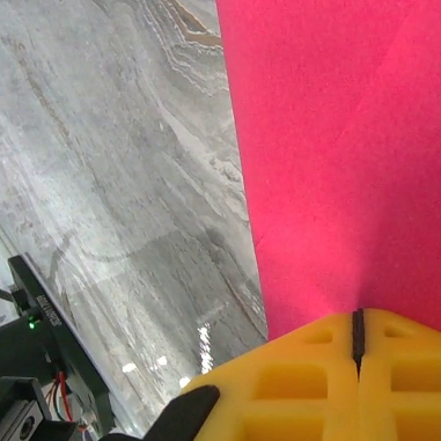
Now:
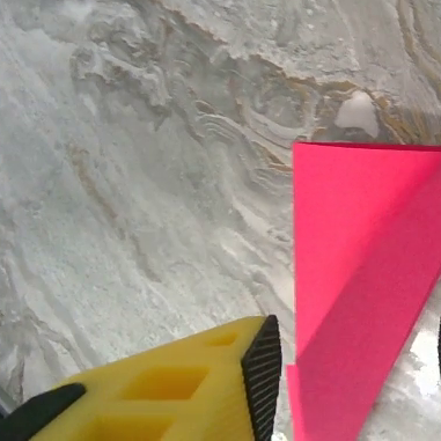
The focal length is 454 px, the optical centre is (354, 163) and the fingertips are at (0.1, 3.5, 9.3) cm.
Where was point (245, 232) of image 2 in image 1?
[185, 161]
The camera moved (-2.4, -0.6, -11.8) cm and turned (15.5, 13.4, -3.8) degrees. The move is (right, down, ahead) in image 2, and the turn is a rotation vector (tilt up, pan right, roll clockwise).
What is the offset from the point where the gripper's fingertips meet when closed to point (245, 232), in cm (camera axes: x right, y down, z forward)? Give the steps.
Match in image 1: (185, 161)
Lens distortion: small
With the camera's turn undone = (185, 161) rotated by (-15.5, -13.4, 3.8) degrees = (36, 278)
Disparity in x = 36 - 245 = -209 px
Pixels from centre = 36 - 354 = -318 px
Depth = (focal length · move right - pixels from centre · move ahead) / disparity = (454 · (-2.4) - (-318) · (-11.8)) / (-209) = (-1089.6 - 3752.4) / (-209) = -4842 / (-209) = 23.2 cm
Right of the camera = (x - centre x) · depth / focal length = (245 - 354) · 23.2 / 454 = -5.6 cm
Down from the camera = (y - centre y) · depth / focal length = (232 - 163) · 23.2 / 454 = 3.5 cm
Offset = (right, down, depth) - fingertips = (-5.6, 3.5, 23.2) - (0.1, 3.5, 9.3) = (-5.7, 0.0, 13.9) cm
Is that point where the fingertips would close? no
